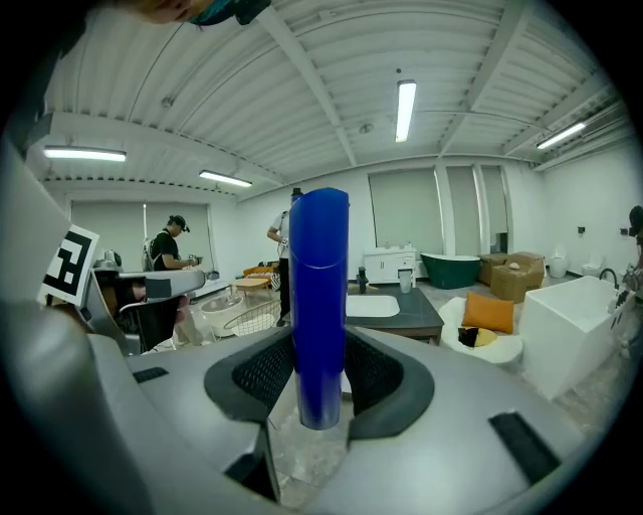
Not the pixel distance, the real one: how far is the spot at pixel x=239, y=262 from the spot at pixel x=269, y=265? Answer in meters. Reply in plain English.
~1.11 meters
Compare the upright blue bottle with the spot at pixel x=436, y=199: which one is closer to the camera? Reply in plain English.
The upright blue bottle is closest.
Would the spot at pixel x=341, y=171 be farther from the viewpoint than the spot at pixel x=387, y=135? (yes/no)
yes
